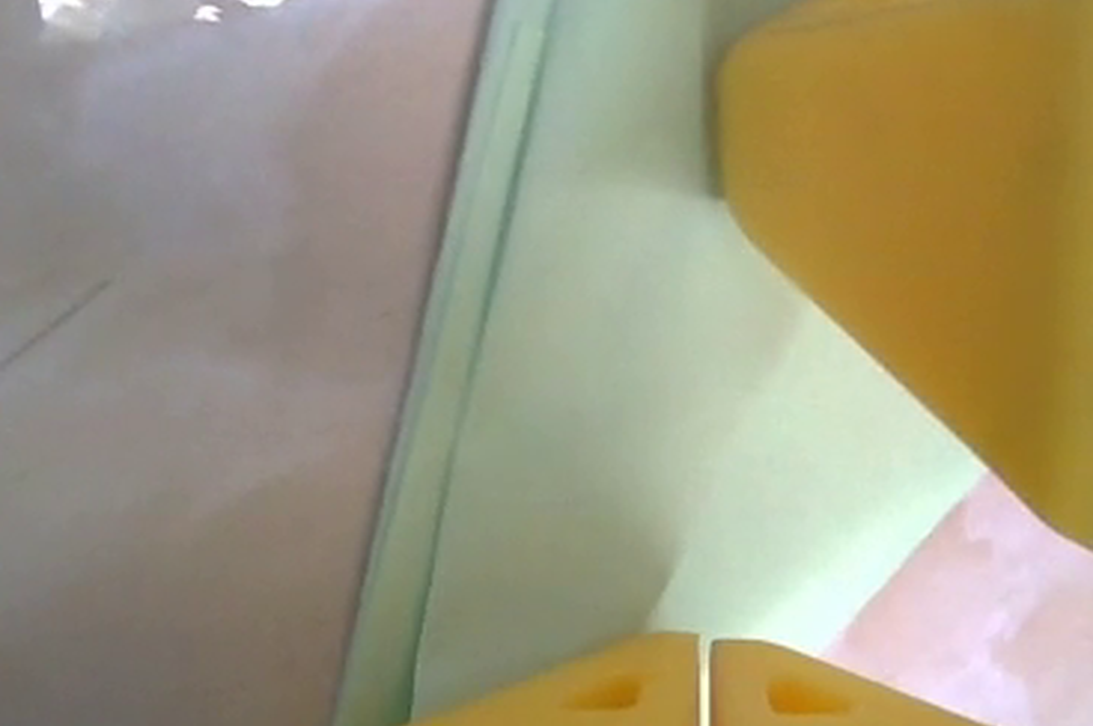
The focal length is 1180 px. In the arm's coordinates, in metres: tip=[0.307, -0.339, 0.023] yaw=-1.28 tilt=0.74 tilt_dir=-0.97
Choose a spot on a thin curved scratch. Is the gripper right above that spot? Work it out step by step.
Thin curved scratch: pixel (99, 290)
Going straight down, the gripper lands at: (657, 654)
Error right in the image ≈ -0.039 m
Error up in the image ≈ 0.038 m
Image right, in the arm's axes = (cos(yaw), sin(yaw)) = (cos(-1.28), sin(-1.28)) = (0.287, -0.958)
Image up, in the arm's axes = (-sin(yaw), cos(yaw)) = (0.958, 0.287)
Move = error right * image right + error up * image up = -0.039 * (0.287, -0.958) + 0.038 * (0.958, 0.287) = (0.025, 0.048) m
New position = tip + move = (0.307, -0.339) + (0.025, 0.048) = (0.332, -0.291) m
Length of the move = sqrt(0.025^2 + 0.048^2) = 0.054 m
Lined up (within 0.02 m)? 0.054 >= 0.02, so no
